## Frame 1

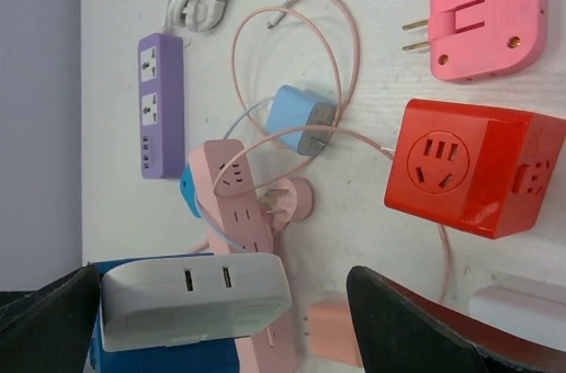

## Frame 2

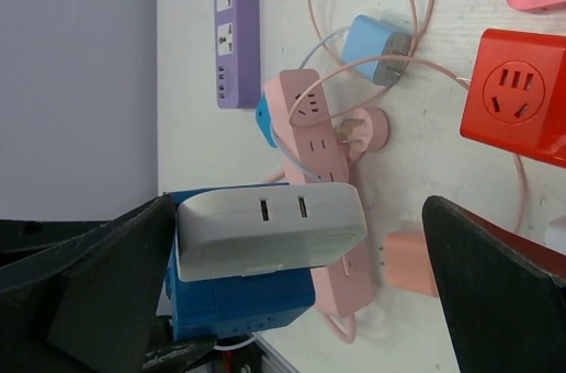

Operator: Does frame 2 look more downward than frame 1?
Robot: yes
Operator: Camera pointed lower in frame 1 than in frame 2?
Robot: no
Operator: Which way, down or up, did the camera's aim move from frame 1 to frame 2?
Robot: down
